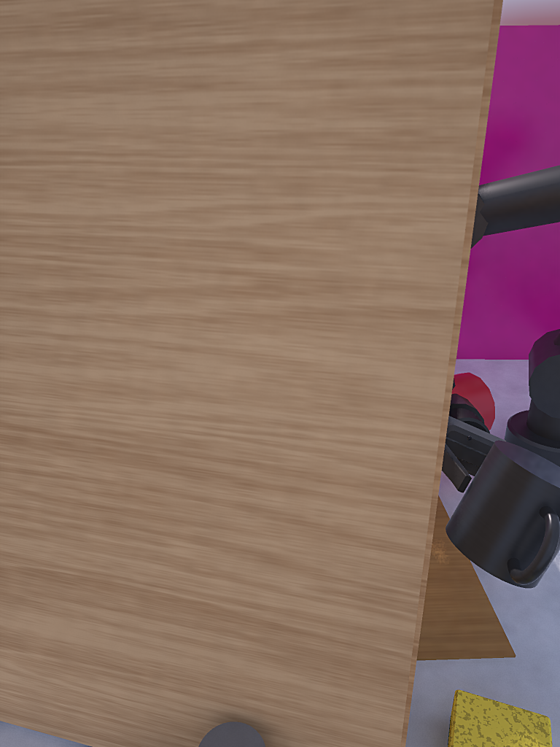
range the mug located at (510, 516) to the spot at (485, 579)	19.0 cm
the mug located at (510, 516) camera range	44.3 cm
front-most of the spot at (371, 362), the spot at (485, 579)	the spot at (371, 362)
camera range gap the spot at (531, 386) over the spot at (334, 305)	51.3 cm
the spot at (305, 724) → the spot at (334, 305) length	28.0 cm
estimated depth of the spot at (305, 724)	36.2 cm
